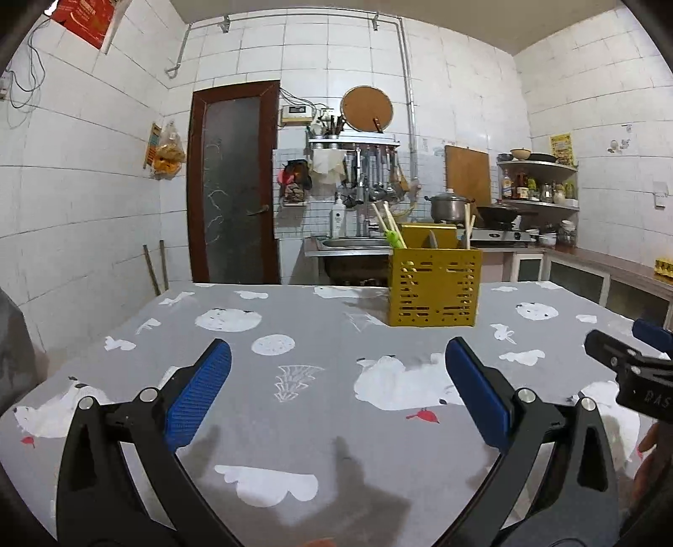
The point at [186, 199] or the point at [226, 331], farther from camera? The point at [186, 199].
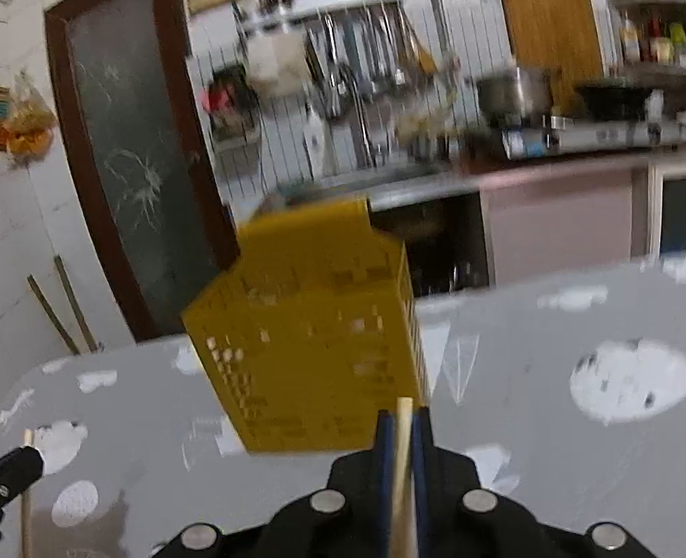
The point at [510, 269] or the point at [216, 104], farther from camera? The point at [216, 104].
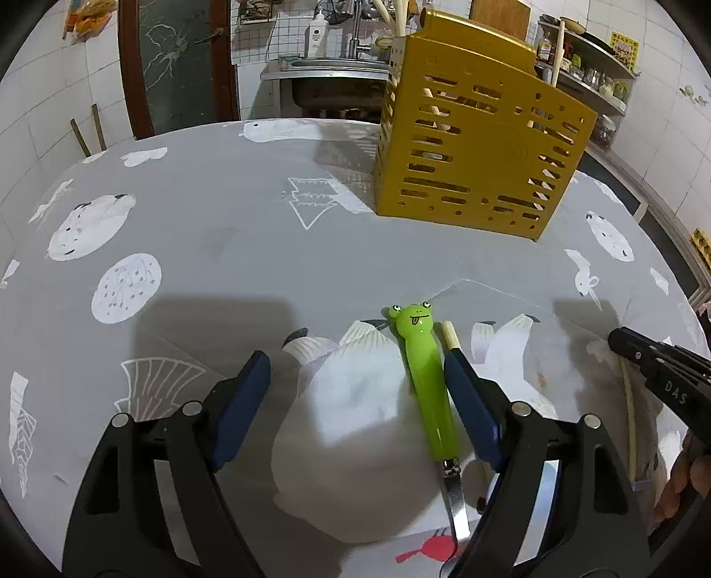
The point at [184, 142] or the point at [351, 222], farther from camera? The point at [184, 142].
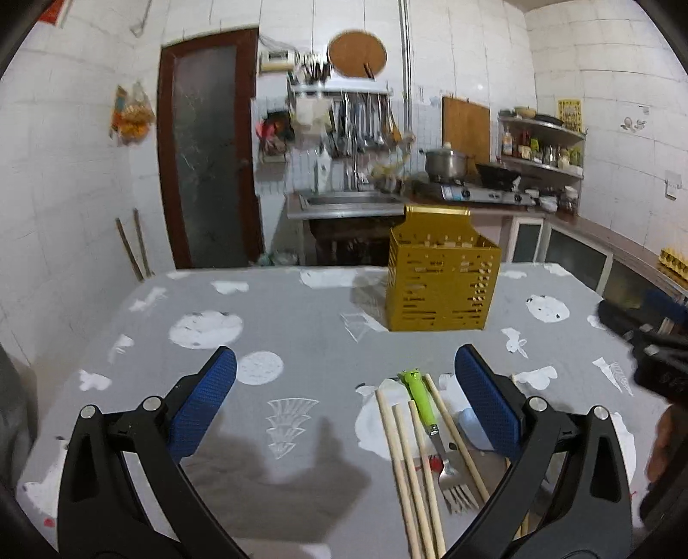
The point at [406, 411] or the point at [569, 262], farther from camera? The point at [569, 262].
